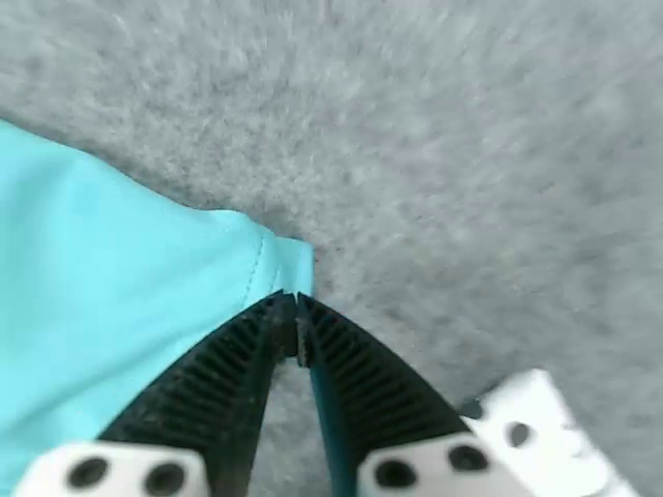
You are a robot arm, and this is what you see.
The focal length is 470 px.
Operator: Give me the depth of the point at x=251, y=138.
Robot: In camera coordinates, the point at x=251, y=138 has a depth of 0.156 meters.
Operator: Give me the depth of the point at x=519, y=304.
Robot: In camera coordinates, the point at x=519, y=304 has a depth of 0.185 meters.
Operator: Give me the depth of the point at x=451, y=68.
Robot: In camera coordinates, the point at x=451, y=68 has a depth of 0.162 meters.
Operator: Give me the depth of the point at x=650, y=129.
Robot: In camera coordinates, the point at x=650, y=129 has a depth of 0.177 meters.
